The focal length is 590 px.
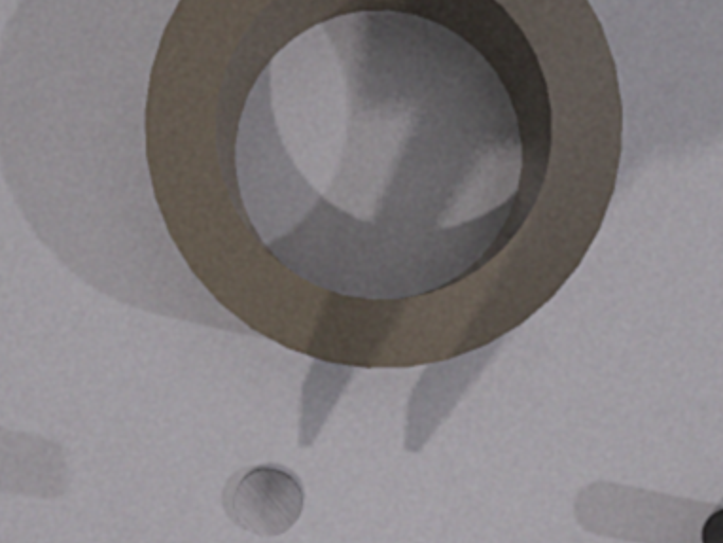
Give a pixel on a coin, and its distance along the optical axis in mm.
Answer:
[267,502], 154 mm

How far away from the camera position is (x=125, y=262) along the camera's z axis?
0.522ft

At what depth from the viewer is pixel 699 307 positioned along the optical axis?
16.2 cm

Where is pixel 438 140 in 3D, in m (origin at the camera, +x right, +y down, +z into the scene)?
(0.020, -0.034, 0.163)

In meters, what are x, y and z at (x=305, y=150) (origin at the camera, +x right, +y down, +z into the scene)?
(-0.015, -0.031, 0.162)

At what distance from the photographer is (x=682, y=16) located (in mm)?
166

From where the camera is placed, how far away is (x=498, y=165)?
16.3cm

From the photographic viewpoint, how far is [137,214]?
16.0 cm

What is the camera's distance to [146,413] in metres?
0.16

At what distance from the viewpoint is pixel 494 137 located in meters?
0.16

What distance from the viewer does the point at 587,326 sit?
0.16 m
